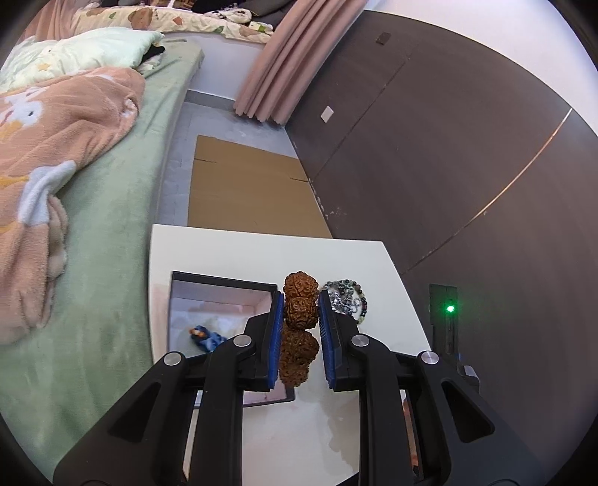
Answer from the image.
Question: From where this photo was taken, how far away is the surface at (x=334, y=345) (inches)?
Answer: Around 3.0 inches.

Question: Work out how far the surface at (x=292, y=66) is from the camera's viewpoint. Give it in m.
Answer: Around 1.180 meters.

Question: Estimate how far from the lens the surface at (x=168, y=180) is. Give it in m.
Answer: Around 0.862 meters.

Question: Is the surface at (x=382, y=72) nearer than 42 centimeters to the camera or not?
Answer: No.

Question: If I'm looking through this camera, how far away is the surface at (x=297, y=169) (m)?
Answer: Around 1.415 meters.

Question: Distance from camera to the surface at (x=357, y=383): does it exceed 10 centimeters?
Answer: No.

